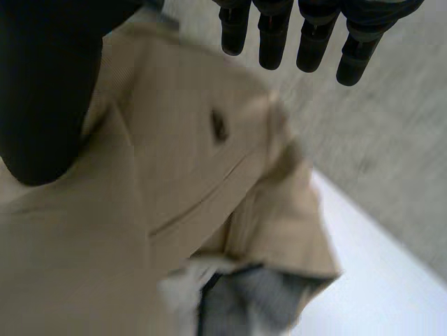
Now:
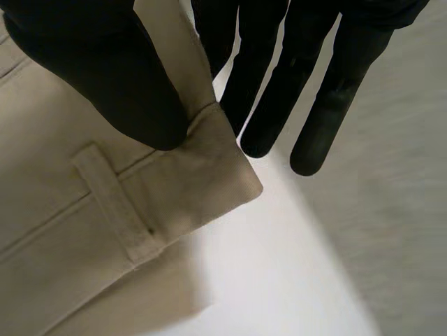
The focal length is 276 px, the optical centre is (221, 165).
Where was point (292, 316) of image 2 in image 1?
out of view
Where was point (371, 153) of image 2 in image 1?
out of view
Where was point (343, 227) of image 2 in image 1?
out of view
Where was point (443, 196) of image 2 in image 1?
out of view
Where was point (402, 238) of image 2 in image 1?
out of view
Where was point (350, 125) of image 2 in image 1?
[433, 94]
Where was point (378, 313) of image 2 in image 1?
out of view
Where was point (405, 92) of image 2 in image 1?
out of view
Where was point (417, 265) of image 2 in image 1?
out of view
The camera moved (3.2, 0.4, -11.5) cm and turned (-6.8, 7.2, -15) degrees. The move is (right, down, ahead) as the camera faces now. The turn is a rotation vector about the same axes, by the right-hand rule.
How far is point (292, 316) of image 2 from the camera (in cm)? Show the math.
In image 1: out of view, so can't triangulate
Depth ≈ 44.3 cm
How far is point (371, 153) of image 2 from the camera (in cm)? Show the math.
In image 1: out of view, so can't triangulate
Depth ≈ 56.2 cm
